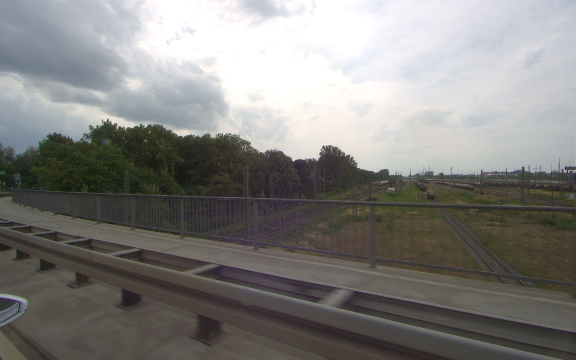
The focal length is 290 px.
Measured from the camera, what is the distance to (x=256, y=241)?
4414 centimetres

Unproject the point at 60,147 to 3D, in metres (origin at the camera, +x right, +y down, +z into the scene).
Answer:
(-42.25, -6.82, 54.57)

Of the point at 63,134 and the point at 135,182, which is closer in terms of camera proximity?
the point at 135,182

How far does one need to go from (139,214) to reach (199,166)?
73672mm

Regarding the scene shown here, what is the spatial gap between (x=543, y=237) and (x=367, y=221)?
6020 centimetres

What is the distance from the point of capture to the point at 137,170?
202 feet

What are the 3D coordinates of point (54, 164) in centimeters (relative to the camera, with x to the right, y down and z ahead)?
(-4005, -343, 5050)

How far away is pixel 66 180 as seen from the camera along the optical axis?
152 ft

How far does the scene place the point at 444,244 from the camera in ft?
142

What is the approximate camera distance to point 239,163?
79948 mm

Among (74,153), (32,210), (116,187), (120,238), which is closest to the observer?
(120,238)

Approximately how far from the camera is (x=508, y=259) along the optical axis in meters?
35.6

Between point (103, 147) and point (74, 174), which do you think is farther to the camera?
point (103, 147)

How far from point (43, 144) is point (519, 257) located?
8253 centimetres

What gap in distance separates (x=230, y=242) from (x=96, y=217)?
37978mm

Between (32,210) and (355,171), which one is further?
(355,171)

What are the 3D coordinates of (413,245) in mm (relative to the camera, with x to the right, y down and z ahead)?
(18020, 8353, 42357)

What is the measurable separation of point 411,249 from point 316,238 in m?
13.6

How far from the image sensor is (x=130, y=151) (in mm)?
73671

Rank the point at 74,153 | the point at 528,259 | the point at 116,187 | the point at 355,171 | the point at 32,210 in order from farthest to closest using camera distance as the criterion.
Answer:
the point at 355,171
the point at 116,187
the point at 74,153
the point at 528,259
the point at 32,210

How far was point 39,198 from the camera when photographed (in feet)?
48.7

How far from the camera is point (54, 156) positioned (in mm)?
50086

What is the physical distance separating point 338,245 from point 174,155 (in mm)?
51759
